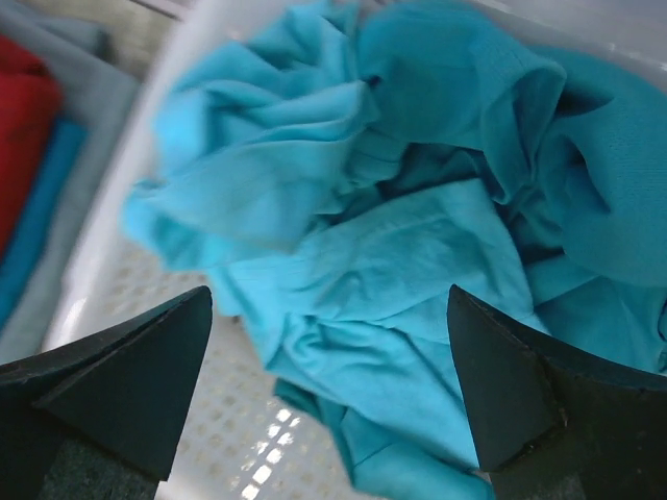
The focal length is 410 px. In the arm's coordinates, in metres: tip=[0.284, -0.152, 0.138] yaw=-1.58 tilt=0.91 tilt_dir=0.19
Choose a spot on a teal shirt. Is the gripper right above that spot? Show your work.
Teal shirt: pixel (406, 260)
Spot straight below the gripper: (367, 284)
Error right in the image ≈ 0.020 m
Error up in the image ≈ 0.012 m
Image right, in the arm's axes = (cos(yaw), sin(yaw)) = (cos(-1.58), sin(-1.58)) = (-0.009, -1.000)
Image up, in the arm's axes = (-sin(yaw), cos(yaw)) = (1.000, -0.009)
Move = error right × image right + error up × image up = 0.020 × (-0.009, -1.000) + 0.012 × (1.000, -0.009) = (0.012, -0.020) m
New position = tip + move = (0.284, -0.152) + (0.012, -0.020) = (0.296, -0.172) m
Length of the move = √(0.012² + (-0.020)²) = 0.023 m
Lined up (within 0.02 m)? 0.023 ≥ 0.02, so no
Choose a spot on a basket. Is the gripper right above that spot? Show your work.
Basket: pixel (99, 266)
Spot straight below the gripper: (367, 284)
Error right in the image ≈ -0.124 m
Error up in the image ≈ 0.010 m
Image right, in the arm's axes = (cos(yaw), sin(yaw)) = (cos(-1.58), sin(-1.58)) = (-0.009, -1.000)
Image up, in the arm's axes = (-sin(yaw), cos(yaw)) = (1.000, -0.009)
Move = error right × image right + error up × image up = -0.124 × (-0.009, -1.000) + 0.010 × (1.000, -0.009) = (0.011, 0.124) m
New position = tip + move = (0.284, -0.152) + (0.011, 0.124) = (0.295, -0.028) m
Length of the move = √(0.011² + 0.124²) = 0.124 m
Lined up (within 0.02 m)? 0.124 ≥ 0.02, so no
